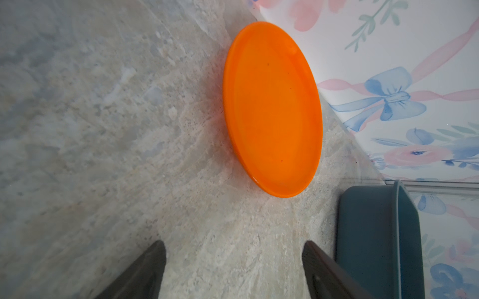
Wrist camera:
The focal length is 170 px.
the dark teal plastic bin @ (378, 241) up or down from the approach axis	down
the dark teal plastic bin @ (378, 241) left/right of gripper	right
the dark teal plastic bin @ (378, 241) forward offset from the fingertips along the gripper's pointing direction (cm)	7.3
